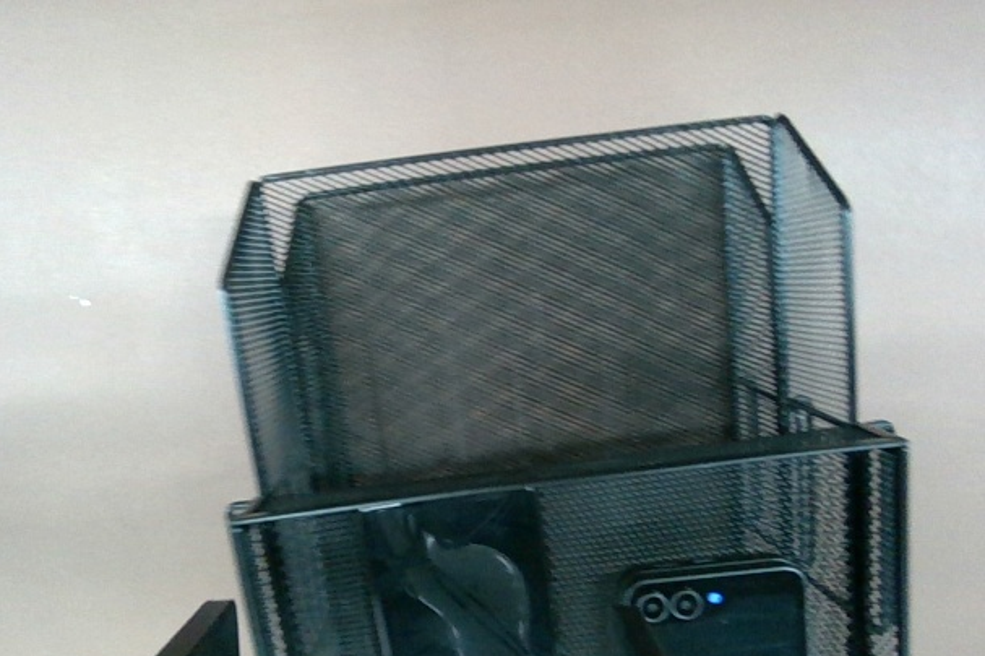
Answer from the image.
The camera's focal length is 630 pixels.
### What's the offset between my fingertips and the phone at column 727, row 621, per axis of my own frame (cm)? Roughly is fine. Don't use digits.
Right eleven centimetres, then down four centimetres, then forward eight centimetres.

